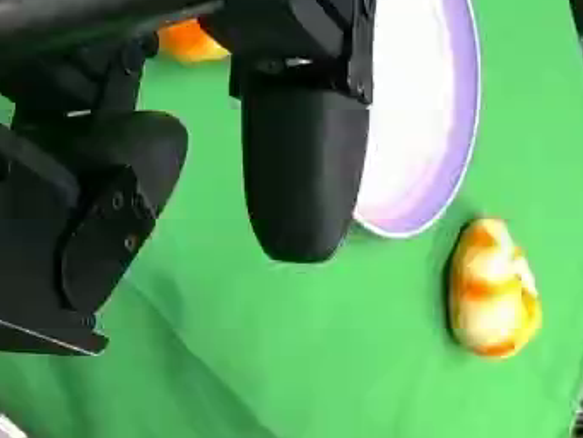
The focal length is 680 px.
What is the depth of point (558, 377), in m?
0.674
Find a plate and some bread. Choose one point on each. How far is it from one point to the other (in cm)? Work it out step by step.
Plate: pixel (424, 79), depth ~ 45.5 cm
Bread: pixel (493, 290), depth ~ 47.4 cm
Gap across the image ~ 15.5 cm
Depth gap = 47.4 - 45.5 = 1.9 cm
Distance = sqrt(gap across the image**2 + depth gap**2) = sqrt(15.5**2 + 1.9**2) = 15.6 cm
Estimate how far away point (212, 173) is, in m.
0.315
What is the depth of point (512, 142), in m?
0.579
